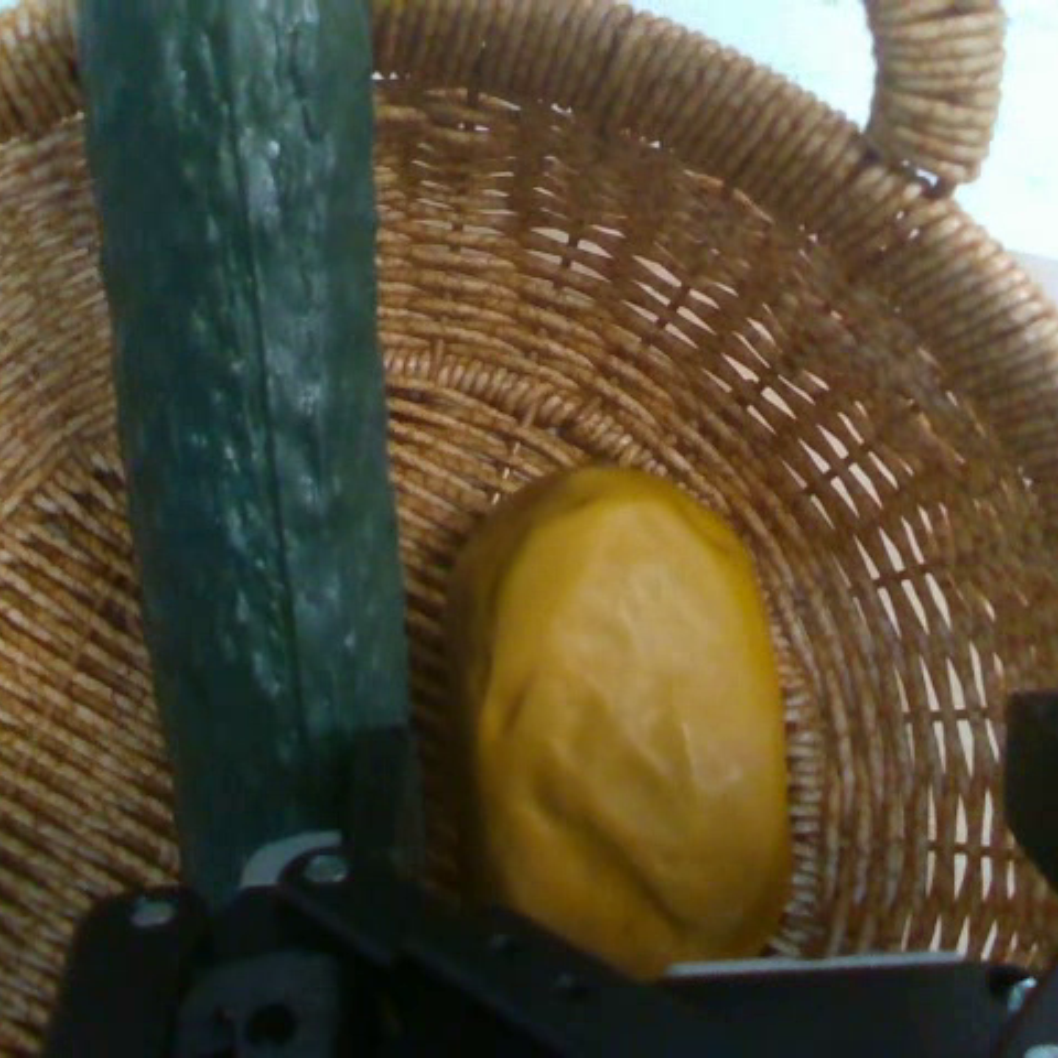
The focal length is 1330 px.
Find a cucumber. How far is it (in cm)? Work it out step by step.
Location: (228, 109)
Opposite edges: (124, 453), (384, 438)
Size in the image = √((384 − 124)² + (453 − 438)²) = 260 px
True size ≈ 3.7 cm
Depth = focal length × true size ÷ size in the image = 1330 × 3.7 ÷ 260 = 18.9 cm
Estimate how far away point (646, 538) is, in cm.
21.4
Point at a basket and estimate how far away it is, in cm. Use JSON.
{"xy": [653, 263], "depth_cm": 24.4}
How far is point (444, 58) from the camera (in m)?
0.220
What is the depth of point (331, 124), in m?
0.181
